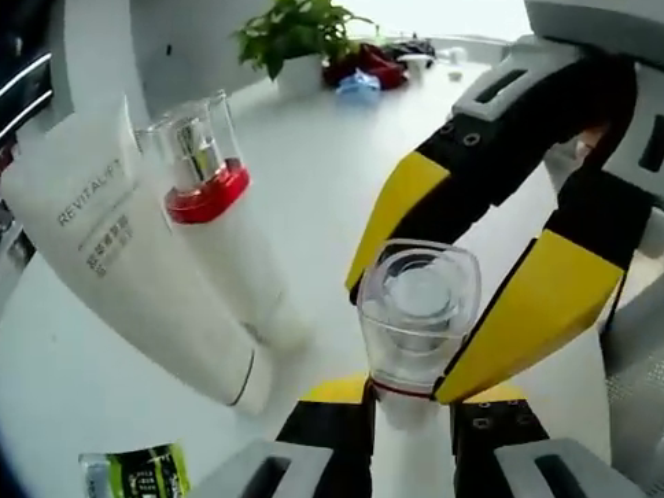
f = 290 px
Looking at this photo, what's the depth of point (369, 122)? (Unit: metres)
0.512 m.
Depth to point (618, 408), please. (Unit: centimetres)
9.8 cm.
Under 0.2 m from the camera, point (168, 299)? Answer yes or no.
Yes.
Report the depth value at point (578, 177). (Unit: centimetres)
4.8 cm.
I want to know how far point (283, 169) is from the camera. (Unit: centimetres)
41.2 cm.
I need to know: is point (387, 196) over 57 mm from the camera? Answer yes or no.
Yes.
